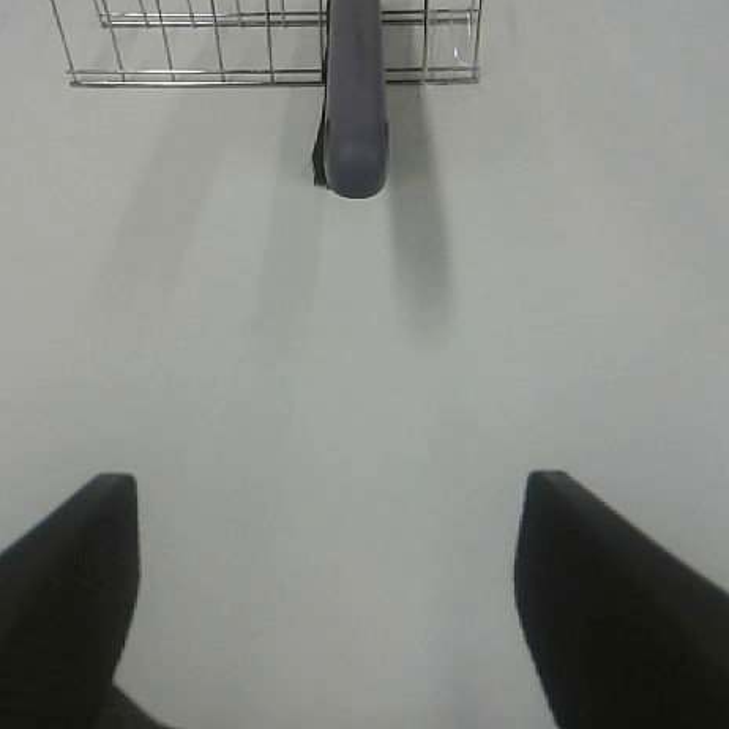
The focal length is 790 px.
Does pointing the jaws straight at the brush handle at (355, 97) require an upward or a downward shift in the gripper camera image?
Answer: Move the hand up.
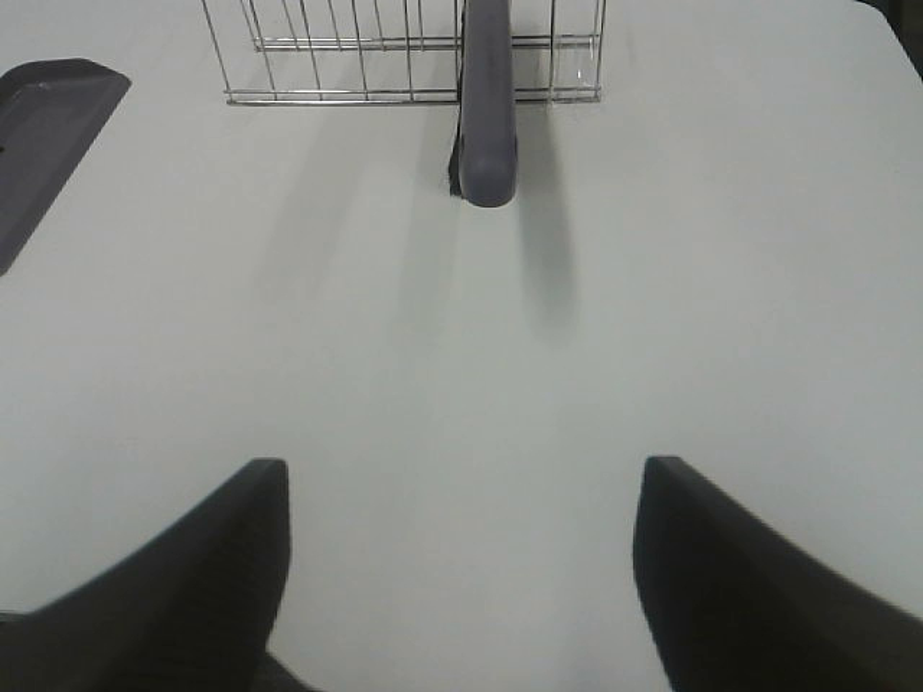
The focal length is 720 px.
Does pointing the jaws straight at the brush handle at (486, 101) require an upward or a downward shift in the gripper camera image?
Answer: Move the hand up.
